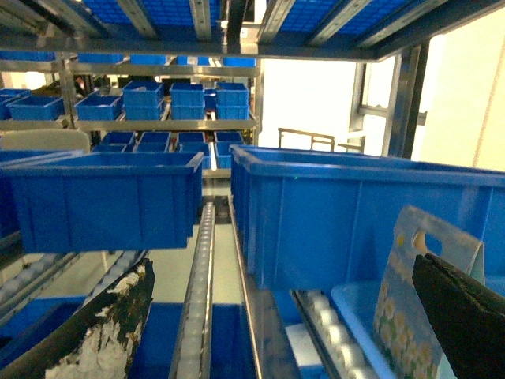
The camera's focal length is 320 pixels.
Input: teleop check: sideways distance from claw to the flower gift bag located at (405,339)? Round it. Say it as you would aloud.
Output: Right twelve centimetres.
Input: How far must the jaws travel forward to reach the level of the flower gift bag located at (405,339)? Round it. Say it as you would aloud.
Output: Eleven centimetres.
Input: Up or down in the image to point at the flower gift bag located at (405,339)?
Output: Down.
